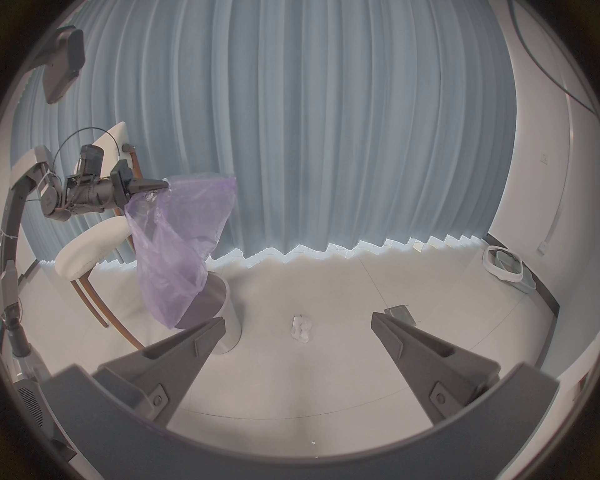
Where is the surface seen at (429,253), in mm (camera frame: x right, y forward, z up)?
(827, 865, -83)

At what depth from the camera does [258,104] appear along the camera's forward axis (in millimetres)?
529

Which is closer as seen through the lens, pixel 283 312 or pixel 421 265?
pixel 283 312

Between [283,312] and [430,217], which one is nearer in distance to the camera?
[283,312]

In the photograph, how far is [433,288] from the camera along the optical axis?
65.4cm

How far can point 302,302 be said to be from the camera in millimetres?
664

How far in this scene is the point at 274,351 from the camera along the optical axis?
0.495 metres

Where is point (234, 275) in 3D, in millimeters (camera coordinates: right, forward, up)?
(-338, 798, -181)

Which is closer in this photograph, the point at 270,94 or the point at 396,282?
the point at 270,94

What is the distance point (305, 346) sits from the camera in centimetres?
50.9

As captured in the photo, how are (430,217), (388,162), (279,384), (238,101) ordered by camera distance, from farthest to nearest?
(430,217), (388,162), (238,101), (279,384)

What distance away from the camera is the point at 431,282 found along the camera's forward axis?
2.234 ft

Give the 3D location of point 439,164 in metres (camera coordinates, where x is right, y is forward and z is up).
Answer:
(0.728, 0.634, 0.397)

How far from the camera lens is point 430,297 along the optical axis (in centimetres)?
61.5

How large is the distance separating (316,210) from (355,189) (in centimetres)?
21.9

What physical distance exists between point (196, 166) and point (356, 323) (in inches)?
36.73

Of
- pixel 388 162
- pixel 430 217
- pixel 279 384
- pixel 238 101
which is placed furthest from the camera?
pixel 430 217

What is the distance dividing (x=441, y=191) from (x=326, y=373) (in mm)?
1047

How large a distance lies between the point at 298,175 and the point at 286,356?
2.410 feet

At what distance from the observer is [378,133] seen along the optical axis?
59.0cm

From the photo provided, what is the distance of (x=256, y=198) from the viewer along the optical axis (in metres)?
0.760

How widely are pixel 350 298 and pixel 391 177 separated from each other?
1.993 ft

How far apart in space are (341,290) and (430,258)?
25.02 inches
